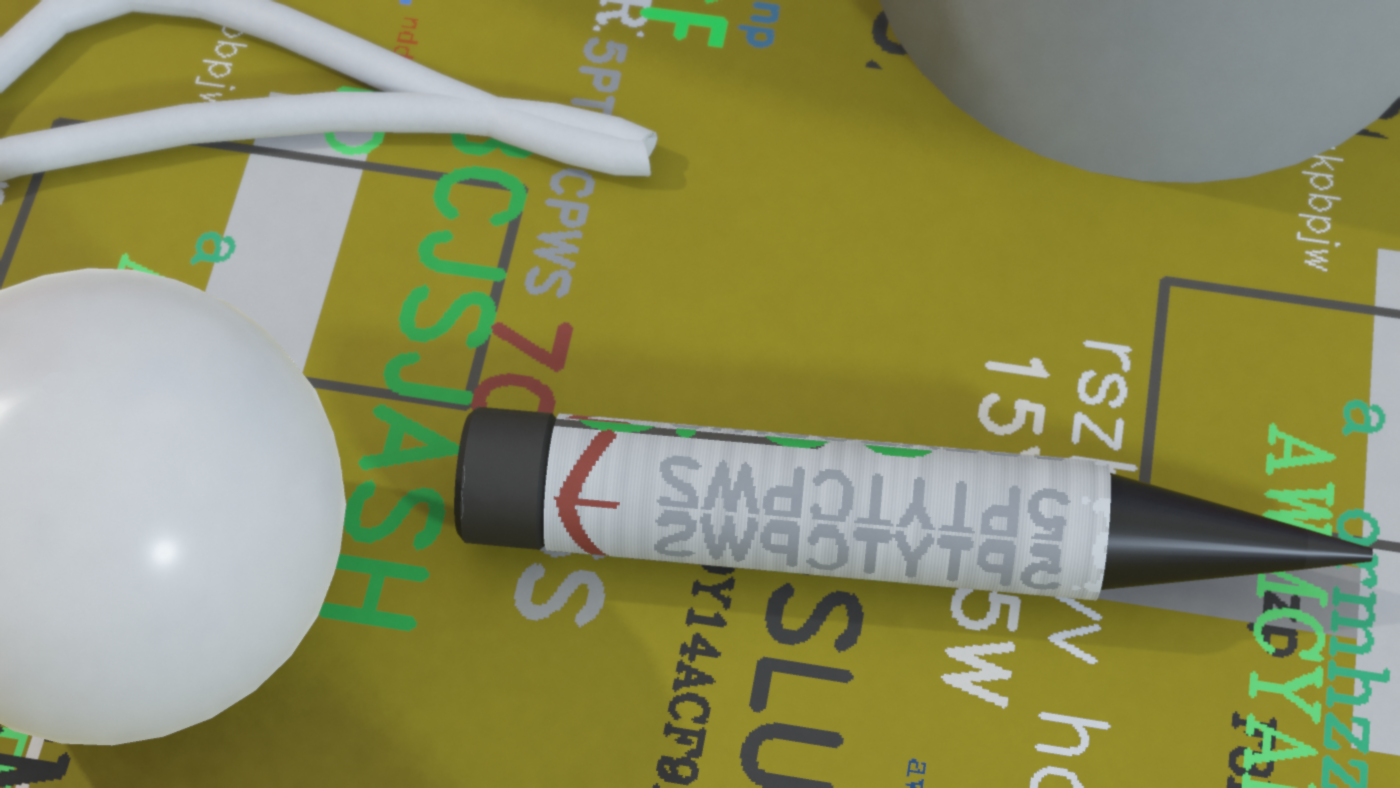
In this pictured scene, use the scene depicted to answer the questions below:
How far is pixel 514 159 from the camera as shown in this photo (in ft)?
1.236

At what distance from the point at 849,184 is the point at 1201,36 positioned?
0.055m

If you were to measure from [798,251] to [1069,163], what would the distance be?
4.2 cm

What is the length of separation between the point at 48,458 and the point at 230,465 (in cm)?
2.0

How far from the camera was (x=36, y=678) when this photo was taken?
0.294 metres

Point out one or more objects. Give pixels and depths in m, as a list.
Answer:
- ball (152,506): 0.289 m

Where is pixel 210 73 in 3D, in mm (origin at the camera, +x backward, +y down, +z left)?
(-385, -47, 72)

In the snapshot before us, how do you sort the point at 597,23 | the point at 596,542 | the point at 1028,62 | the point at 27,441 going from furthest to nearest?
the point at 597,23, the point at 1028,62, the point at 596,542, the point at 27,441

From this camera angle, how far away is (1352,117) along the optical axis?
0.373m

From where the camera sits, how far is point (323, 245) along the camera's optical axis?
0.369 meters

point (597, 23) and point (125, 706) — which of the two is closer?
point (125, 706)

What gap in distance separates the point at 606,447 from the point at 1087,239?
8.1cm

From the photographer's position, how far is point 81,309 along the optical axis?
0.299 meters

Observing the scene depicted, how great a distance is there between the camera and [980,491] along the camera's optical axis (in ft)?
1.077

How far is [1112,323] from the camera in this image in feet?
1.188

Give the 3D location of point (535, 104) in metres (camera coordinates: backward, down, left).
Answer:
(-0.375, -0.041, 0.023)

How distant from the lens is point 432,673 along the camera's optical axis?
335 millimetres

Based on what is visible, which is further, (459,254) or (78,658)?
(459,254)
